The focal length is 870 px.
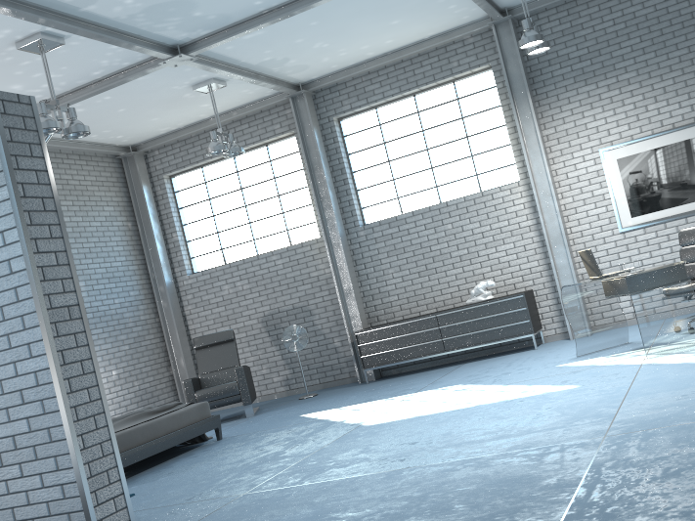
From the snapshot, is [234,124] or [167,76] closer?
[167,76]

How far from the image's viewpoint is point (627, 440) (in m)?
4.49

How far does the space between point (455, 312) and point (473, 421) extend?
4294 millimetres

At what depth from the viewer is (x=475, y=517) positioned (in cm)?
376

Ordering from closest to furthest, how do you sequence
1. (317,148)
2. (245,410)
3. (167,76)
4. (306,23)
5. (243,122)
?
1. (306,23)
2. (167,76)
3. (245,410)
4. (317,148)
5. (243,122)

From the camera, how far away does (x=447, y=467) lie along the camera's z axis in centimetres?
491

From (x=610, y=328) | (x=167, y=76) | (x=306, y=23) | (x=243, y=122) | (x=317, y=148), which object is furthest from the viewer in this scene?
(x=243, y=122)

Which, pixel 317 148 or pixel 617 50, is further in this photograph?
pixel 317 148

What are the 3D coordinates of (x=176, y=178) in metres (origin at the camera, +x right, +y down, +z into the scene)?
(-2.51, -1.20, 12.82)

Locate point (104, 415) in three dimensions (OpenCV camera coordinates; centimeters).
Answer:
(-126, 81, 450)

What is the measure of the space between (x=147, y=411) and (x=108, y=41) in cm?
352

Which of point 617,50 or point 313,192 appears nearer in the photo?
point 617,50

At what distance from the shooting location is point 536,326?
10.3 meters

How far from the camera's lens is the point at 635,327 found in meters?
9.80

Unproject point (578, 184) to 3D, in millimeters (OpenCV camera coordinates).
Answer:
(2760, -911, 10350)

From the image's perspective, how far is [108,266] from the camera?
38.9 ft

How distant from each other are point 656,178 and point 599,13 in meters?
2.05

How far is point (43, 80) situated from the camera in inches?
352

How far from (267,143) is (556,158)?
404 cm

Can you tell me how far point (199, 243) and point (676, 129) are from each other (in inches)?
263

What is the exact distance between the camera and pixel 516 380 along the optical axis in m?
7.85

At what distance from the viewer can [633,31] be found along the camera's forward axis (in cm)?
1002

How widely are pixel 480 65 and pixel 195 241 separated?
486 centimetres
